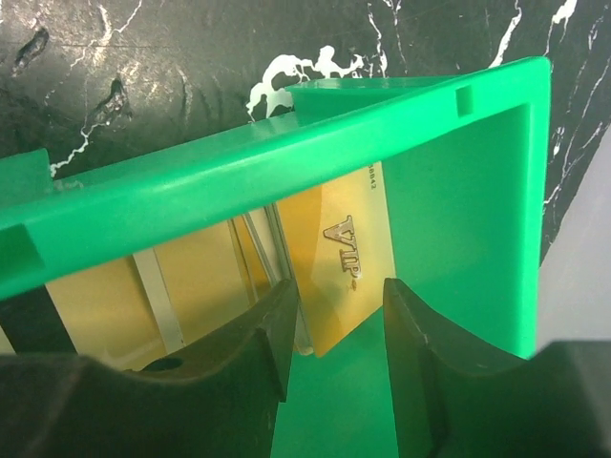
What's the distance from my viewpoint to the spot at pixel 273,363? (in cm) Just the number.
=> 9.8
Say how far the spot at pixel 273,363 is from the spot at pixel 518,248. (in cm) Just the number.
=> 8.2
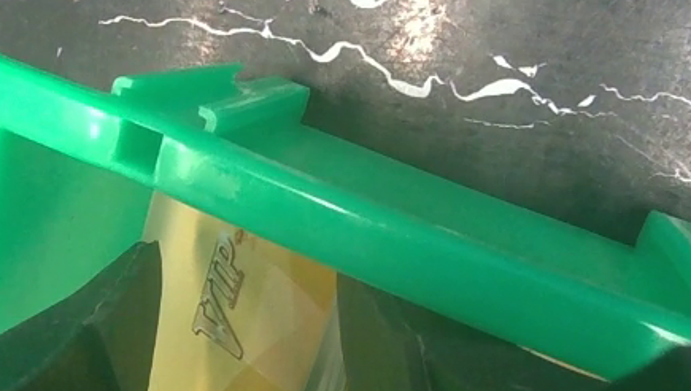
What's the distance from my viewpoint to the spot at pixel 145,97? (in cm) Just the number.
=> 12.3
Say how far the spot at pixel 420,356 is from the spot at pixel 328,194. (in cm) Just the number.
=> 3.2
